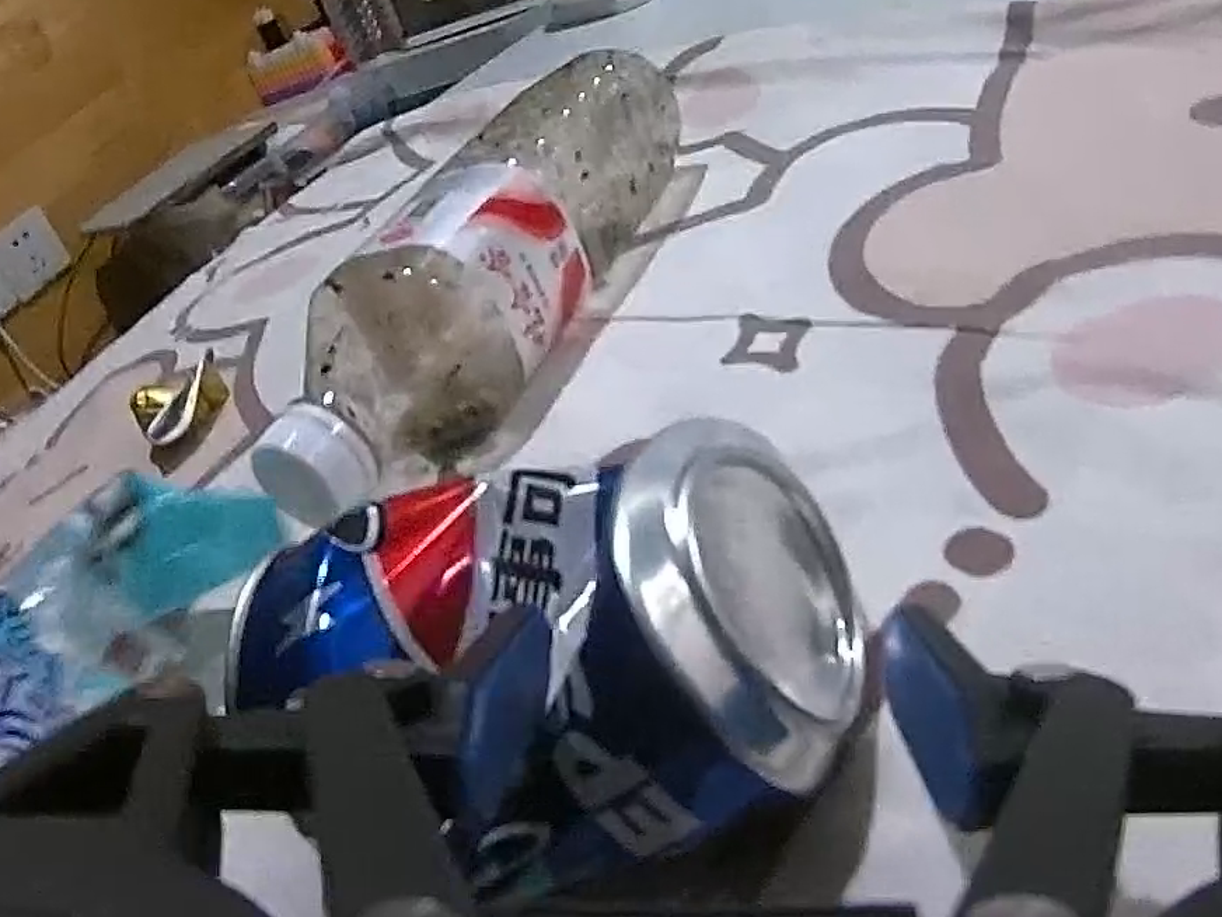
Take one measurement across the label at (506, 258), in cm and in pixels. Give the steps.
Actual span ≈ 6.2 cm
Edges: (421, 190), (574, 313)
Apparent span = √((574 - 421)² + (313 - 190)²) = 196 px
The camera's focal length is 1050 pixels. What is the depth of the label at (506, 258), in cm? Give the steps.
Distance from the camera = focal length × actual span / apparent span = 1050 × 6.2 / 196 = 33.2 cm
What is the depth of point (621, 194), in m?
0.37
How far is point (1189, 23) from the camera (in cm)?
34.9
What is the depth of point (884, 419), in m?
0.24
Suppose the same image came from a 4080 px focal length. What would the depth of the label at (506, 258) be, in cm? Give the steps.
Distance from the camera = focal length × actual span / apparent span = 4080 × 6.2 / 196 = 129.1 cm
